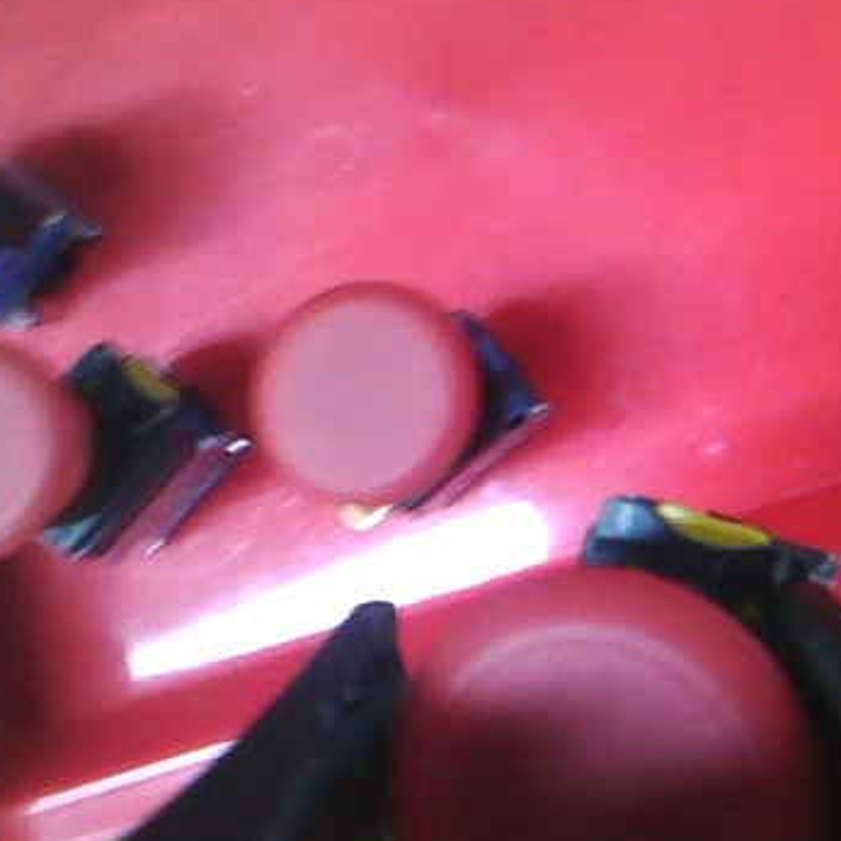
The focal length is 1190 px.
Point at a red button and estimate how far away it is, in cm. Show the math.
Location: (611, 776)
Edges: (396, 770), (820, 770)
Apparent span = 820 - 396 = 424 px
Actual span ≈ 3.2 cm
Depth = focal length × actual span / apparent span = 1190 × 3.2 / 424 = 9.0 cm
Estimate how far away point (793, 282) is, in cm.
26.7
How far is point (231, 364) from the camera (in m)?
0.28
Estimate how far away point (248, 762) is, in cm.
8.4
